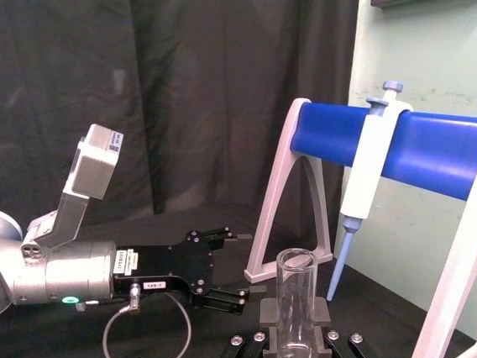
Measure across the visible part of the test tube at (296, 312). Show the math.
Physical size ≈ 1.5 cm
Opposite edges: (278, 312), (312, 312)
Apparent size = 312 − 278 = 34 px
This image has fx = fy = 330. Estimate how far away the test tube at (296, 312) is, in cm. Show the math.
Distance from the camera = focal length × physical size / apparent size = 330 × 1.5 / 34 = 14.6 cm
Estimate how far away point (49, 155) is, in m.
0.617
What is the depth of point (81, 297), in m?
0.306
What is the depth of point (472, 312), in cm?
72.1
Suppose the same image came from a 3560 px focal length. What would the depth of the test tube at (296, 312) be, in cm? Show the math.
Distance from the camera = focal length × physical size / apparent size = 3560 × 1.5 / 34 = 157.1 cm
